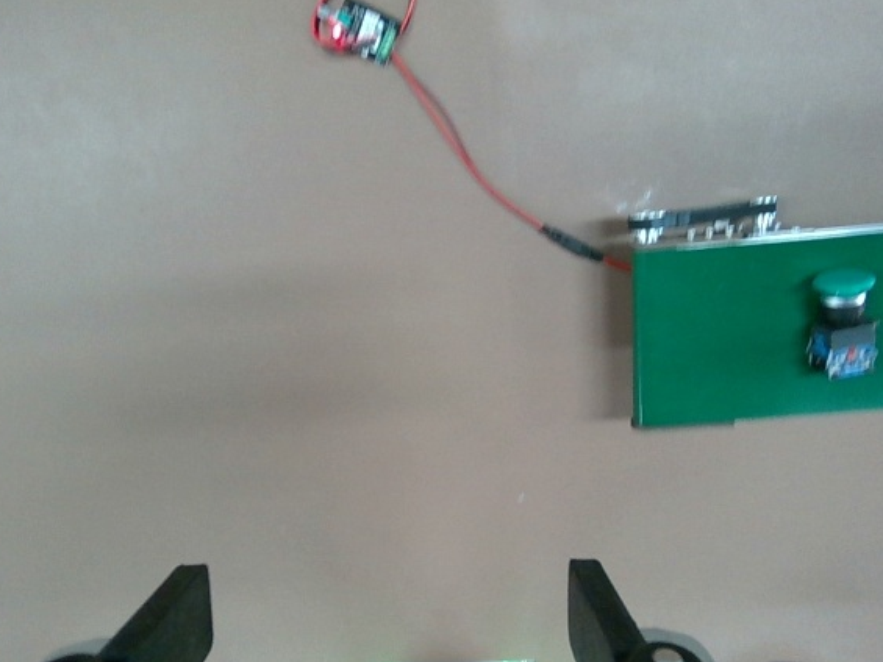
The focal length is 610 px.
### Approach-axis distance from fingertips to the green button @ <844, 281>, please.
Around 29.7 cm forward.

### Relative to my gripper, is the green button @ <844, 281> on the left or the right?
Right for the green button @ <844, 281>.

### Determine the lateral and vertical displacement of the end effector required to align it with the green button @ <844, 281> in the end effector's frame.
Go 32.1 cm right and 8.6 cm up.

